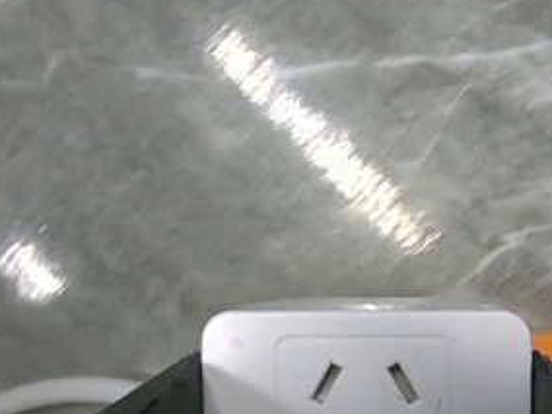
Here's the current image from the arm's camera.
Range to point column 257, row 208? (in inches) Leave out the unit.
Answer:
9.2
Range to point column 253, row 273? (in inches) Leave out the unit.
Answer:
9.1
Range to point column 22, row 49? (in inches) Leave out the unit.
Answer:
9.9
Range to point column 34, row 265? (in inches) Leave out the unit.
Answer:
9.6
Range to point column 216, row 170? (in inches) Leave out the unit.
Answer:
9.3
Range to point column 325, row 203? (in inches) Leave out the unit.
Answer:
9.1
